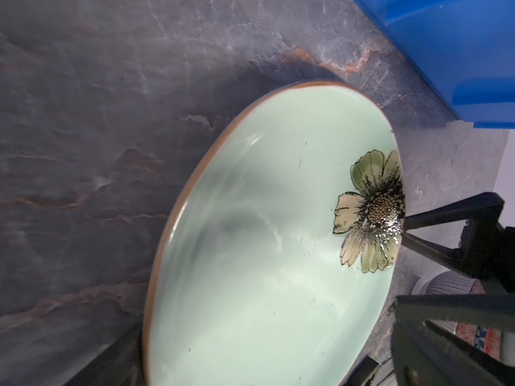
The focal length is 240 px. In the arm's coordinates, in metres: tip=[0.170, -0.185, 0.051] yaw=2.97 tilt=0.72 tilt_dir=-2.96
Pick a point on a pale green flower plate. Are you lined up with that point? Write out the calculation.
Pale green flower plate: at (253, 267)
Spot straight below the gripper: (221, 297)
Gap right in the picture ≈ 0.021 m
Gap up in the picture ≈ 0.008 m
Picture right, in the arm's axes = (cos(yaw), sin(yaw)) = (cos(2.97), sin(2.97)) = (-0.985, 0.171)
Picture up, in the arm's axes = (-sin(yaw), cos(yaw)) = (-0.171, -0.985)
Move = gap right × picture right + gap up × picture up = 0.021 × (-0.985, 0.171) + 0.008 × (-0.171, -0.985) = (-0.022, -0.004) m
New position = tip + move = (0.170, -0.185) + (-0.022, -0.004) = (0.148, -0.189) m
Length of the move = √((-0.022)² + (-0.004)²) = 0.022 m
Lined up (within 0.02 m)? 0.022 ≥ 0.02, so no
